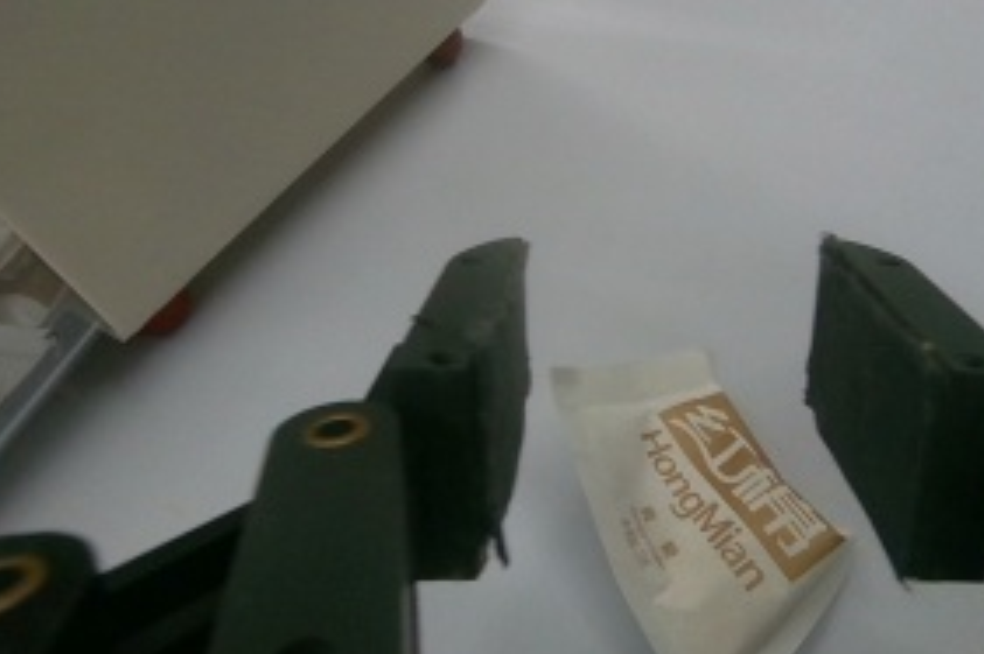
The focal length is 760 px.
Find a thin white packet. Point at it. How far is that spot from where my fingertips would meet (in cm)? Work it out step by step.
Where the fingertips would meet: at (661, 288), depth ≈ 11.2 cm
Thin white packet: at (723, 550), depth ≈ 13.9 cm
Forward = object depth − fingertip depth = 13.9 − 11.2 = 2.7 cm
Right of the fingertips ≈ 1.3 cm
Down from the fingertips ≈ 5.0 cm
Distance = √(forward² + right² + down²) = √(2.7² + 1.3² + 5.0²) = 5.8 cm
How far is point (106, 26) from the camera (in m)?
0.148
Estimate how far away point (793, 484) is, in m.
0.159
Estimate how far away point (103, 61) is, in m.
0.149
